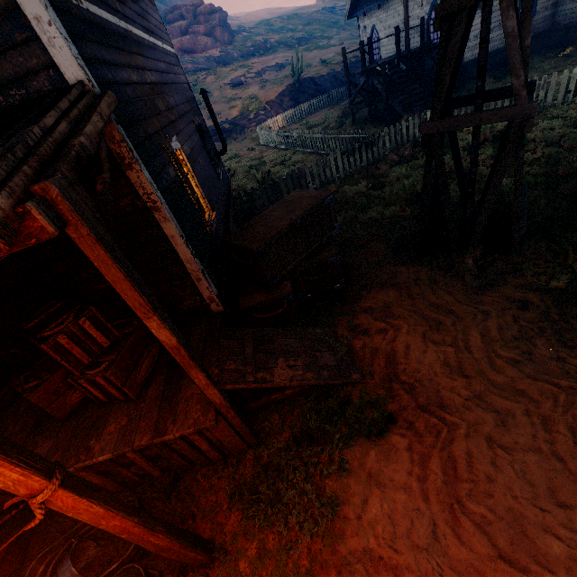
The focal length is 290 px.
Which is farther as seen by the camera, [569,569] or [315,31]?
[315,31]

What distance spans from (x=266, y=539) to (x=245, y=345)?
2204mm

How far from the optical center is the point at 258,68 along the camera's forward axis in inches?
1342

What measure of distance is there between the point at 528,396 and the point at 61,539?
19.0ft

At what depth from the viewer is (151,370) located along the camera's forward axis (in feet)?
13.5

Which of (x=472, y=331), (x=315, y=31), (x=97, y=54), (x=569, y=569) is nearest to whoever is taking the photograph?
(x=569, y=569)

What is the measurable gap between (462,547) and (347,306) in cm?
321

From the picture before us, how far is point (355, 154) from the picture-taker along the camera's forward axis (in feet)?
34.1

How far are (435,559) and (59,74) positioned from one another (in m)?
5.85

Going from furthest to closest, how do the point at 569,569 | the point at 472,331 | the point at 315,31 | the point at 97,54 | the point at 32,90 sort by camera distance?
the point at 315,31 → the point at 472,331 → the point at 97,54 → the point at 32,90 → the point at 569,569

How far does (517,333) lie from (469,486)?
2.26m

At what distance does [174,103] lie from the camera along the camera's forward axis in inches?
251

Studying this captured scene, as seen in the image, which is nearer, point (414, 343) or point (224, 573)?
point (224, 573)

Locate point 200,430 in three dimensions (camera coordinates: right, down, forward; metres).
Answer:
(-1.08, 1.74, 3.54)

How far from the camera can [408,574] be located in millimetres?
2602

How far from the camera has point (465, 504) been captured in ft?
9.40

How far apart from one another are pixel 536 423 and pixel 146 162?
5602mm

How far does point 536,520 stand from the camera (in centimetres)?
264

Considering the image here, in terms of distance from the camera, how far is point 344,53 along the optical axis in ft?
46.9

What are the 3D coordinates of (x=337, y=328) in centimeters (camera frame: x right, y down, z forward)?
(80, 65, 468)

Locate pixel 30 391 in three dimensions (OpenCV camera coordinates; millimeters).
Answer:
(-3308, 1322, 3695)

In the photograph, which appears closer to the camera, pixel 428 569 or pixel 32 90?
pixel 428 569

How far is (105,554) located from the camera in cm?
331
